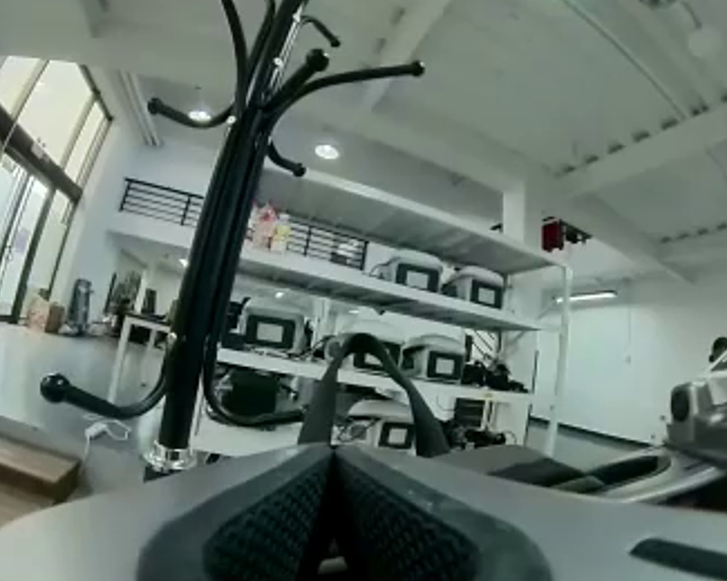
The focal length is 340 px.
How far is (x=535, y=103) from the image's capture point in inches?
80.46

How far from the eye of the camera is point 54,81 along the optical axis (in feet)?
9.578

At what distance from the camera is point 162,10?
1.428 m

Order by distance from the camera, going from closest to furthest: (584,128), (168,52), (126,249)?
(168,52) → (584,128) → (126,249)

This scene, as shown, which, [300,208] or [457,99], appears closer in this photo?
[300,208]

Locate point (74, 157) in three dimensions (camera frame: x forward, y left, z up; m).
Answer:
(3.981, 4.497, 2.136)

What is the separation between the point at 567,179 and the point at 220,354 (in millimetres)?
3069

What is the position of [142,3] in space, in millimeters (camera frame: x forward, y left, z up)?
(1356, 1252, 1716)

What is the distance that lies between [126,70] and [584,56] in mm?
2803

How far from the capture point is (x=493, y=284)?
187.4cm

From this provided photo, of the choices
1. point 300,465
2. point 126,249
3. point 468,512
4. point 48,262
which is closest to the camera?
point 468,512

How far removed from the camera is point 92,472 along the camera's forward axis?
1.343 metres

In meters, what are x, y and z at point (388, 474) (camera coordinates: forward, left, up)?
(0.090, -0.008, -0.053)

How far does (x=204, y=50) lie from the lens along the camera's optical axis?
1.721 m

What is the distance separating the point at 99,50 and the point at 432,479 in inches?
104.69

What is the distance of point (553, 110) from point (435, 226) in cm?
135.9

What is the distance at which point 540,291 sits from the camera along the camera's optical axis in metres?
2.285

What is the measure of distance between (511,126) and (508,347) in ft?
5.316

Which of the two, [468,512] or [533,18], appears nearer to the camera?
[468,512]

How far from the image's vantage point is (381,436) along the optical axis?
1.527 metres

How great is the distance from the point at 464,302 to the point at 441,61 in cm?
148.1

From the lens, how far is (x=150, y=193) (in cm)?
567.7
